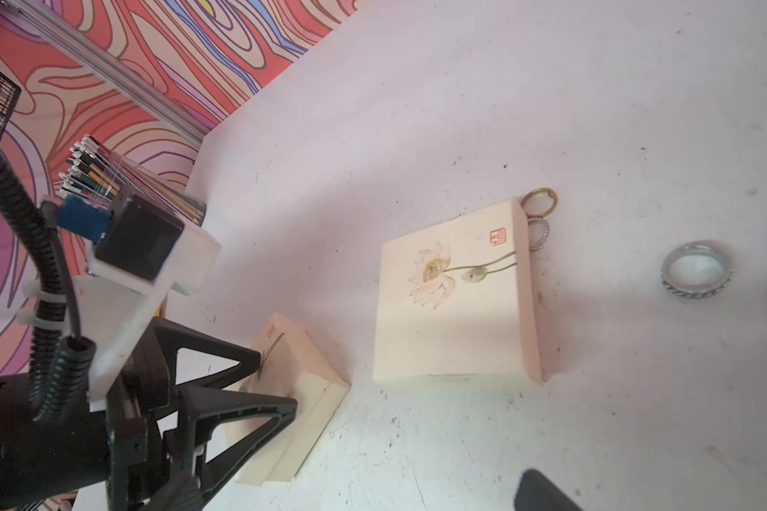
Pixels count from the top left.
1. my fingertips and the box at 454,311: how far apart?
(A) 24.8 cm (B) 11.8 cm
(B)
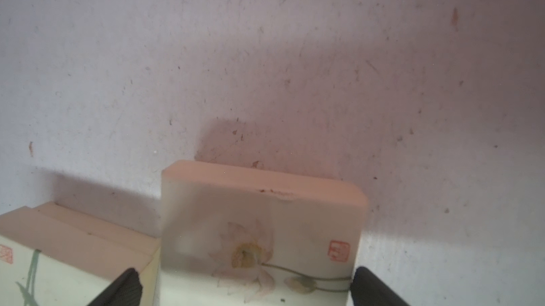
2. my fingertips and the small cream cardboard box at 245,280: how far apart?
0.3 cm
